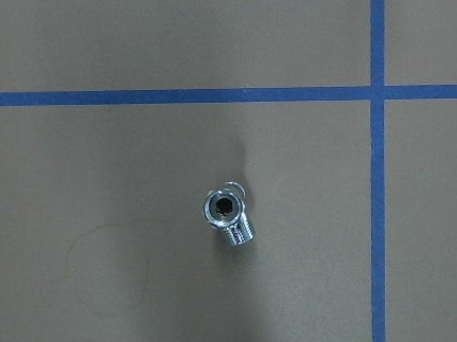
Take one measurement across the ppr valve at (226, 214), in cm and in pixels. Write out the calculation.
Actual span ≈ 2.3 cm
Edge pixels: (207, 219), (244, 211)
Span in the image = √((244 - 207)² + (219 - 211)²) = 38 px
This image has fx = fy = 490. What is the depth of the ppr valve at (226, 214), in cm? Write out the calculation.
Distance from the camera = focal length × actual span / span in the image = 490 × 2.3 / 38 = 29.7 cm
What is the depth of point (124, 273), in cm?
36.2
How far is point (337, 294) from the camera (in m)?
0.36
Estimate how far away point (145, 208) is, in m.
0.36
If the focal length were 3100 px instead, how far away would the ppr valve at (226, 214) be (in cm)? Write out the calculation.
Distance from the camera = focal length × actual span / span in the image = 3100 × 2.3 / 38 = 187.6 cm
